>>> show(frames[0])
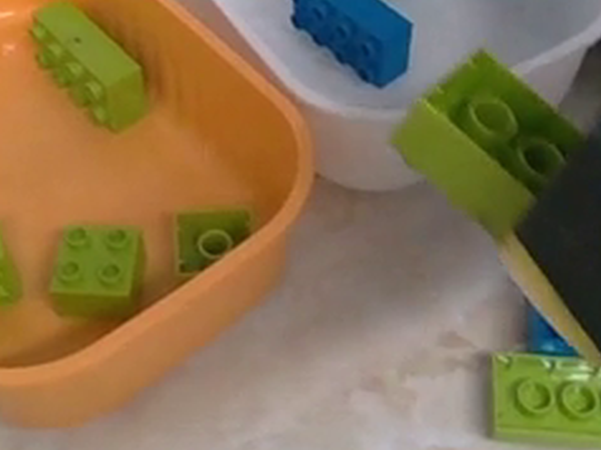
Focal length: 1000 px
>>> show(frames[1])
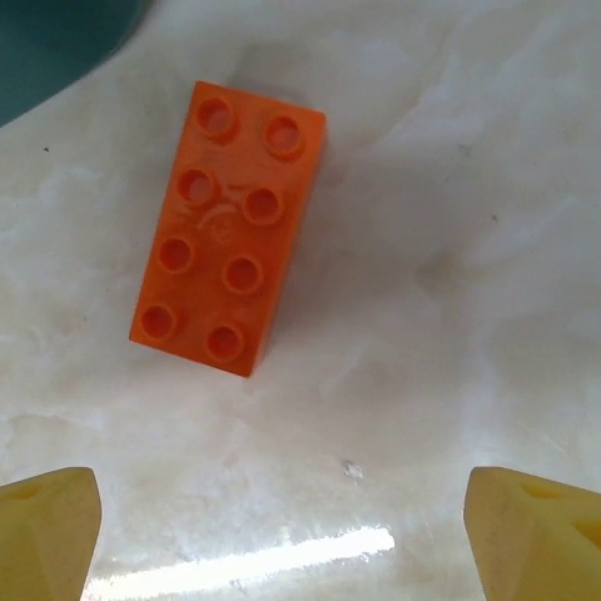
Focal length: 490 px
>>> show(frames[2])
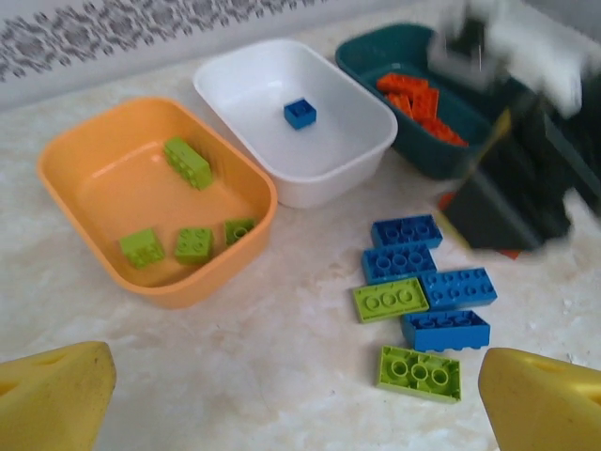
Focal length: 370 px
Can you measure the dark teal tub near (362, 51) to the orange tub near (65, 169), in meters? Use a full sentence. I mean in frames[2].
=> The distance separating the dark teal tub near (362, 51) and the orange tub near (65, 169) is roughly 0.407 m.
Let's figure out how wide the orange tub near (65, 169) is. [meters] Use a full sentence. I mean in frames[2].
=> The span of the orange tub near (65, 169) from edge to edge is 0.163 m.
